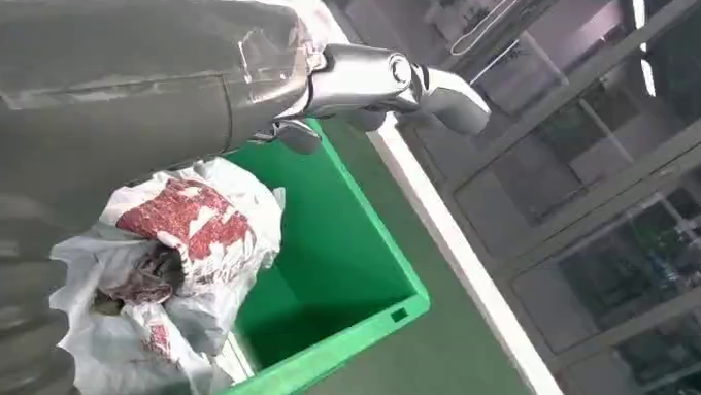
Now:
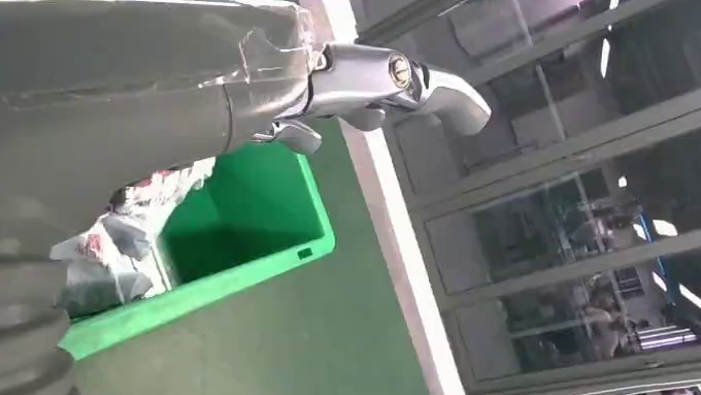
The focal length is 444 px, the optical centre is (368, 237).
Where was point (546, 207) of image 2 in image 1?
[637, 239]
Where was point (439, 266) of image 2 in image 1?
[536, 327]
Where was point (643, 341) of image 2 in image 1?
out of view
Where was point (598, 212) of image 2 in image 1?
[700, 230]
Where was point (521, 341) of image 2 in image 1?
[657, 394]
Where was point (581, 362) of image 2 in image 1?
out of view
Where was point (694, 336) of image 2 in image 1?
out of view
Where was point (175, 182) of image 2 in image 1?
[240, 253]
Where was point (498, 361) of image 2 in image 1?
out of view
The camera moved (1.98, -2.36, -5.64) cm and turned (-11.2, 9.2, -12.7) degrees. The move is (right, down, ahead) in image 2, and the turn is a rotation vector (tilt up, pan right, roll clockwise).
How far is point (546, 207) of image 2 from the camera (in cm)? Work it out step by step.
Match in image 1: (637, 239)
Lens distortion: small
Corrected for the turn = (637, 239) rotated by (11.2, -9.2, 12.7) degrees = (552, 203)
Parallax in x = 552 - 546 = 6 px, too small to triangulate
Depth by eye ≈ 265.5 cm
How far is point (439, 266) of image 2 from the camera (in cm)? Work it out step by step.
Match in image 1: (536, 327)
Lens distortion: small
Corrected for the turn = (536, 327) rotated by (11.2, -9.2, 12.7) degrees = (443, 262)
Parallax in x = 443 - 439 = 4 px, too small to triangulate
Depth by eye ≈ 295.5 cm
